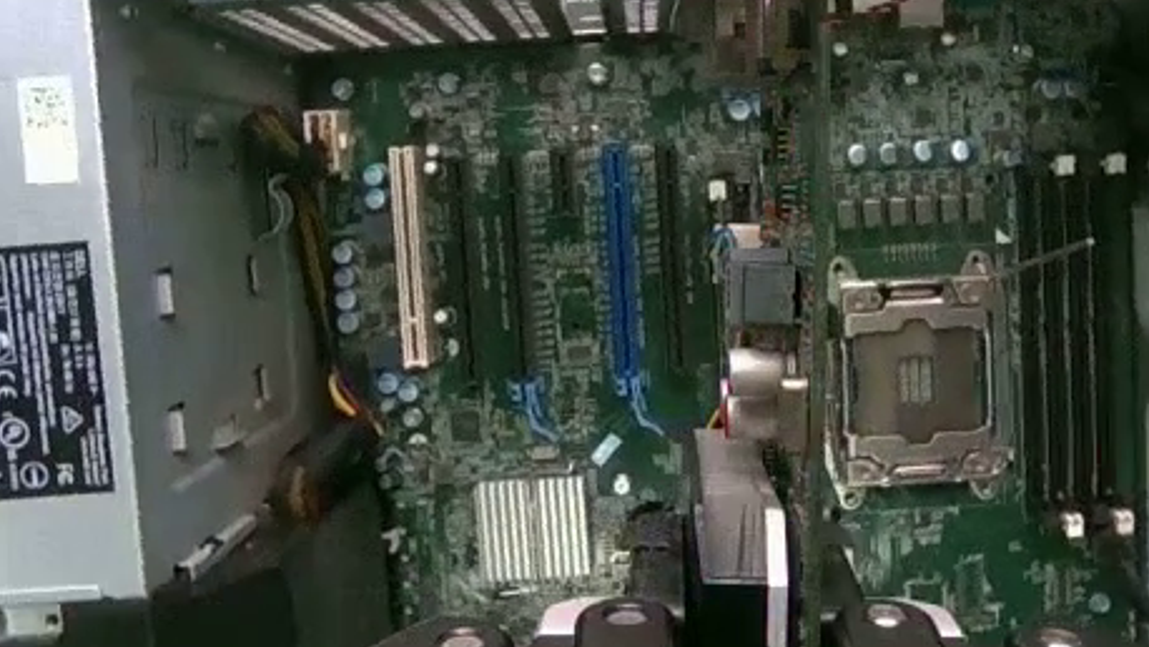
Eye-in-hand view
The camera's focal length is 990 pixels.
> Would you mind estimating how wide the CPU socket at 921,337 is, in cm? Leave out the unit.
6.4
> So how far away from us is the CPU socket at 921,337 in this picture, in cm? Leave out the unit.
39.8
